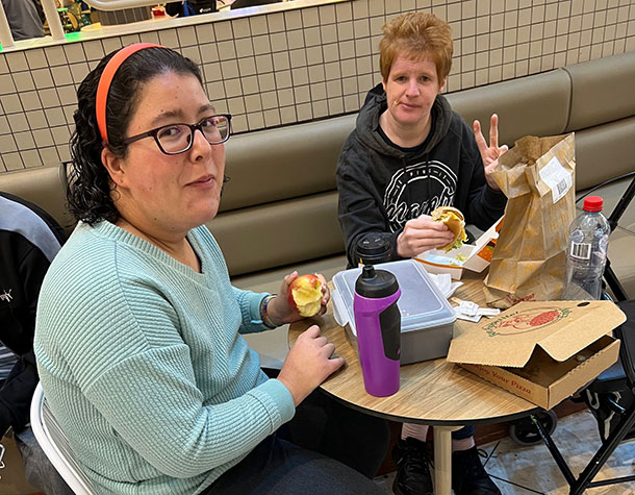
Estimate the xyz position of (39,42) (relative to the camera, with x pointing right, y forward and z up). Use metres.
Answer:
(-1.09, 2.10, 0.80)

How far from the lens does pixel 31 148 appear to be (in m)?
2.20

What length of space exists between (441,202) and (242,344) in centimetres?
93

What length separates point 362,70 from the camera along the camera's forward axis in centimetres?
238

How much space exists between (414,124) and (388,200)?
0.26 meters

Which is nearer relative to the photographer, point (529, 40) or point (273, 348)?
point (273, 348)

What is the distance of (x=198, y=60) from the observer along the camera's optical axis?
221 cm

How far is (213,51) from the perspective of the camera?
7.19ft

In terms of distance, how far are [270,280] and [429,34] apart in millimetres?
1180

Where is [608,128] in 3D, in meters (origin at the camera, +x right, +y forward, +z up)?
(1.46, 2.70, 0.60)

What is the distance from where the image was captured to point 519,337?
3.45 ft

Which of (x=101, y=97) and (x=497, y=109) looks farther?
(x=497, y=109)

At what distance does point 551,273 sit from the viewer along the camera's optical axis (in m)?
1.29

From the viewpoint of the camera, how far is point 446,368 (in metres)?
1.16

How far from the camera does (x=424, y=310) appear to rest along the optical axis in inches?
45.9

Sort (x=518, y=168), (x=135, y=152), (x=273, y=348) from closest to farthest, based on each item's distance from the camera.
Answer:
(x=135, y=152)
(x=518, y=168)
(x=273, y=348)

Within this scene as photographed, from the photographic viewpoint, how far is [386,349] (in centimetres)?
102

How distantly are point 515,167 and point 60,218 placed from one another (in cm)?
162

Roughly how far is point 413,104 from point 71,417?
4.13ft

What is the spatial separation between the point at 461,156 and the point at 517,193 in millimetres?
697

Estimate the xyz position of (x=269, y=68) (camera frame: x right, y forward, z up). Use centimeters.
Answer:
(-20, 227, 76)

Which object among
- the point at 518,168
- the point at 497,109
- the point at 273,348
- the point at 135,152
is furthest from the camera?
the point at 497,109

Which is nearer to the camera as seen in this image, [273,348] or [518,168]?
[518,168]
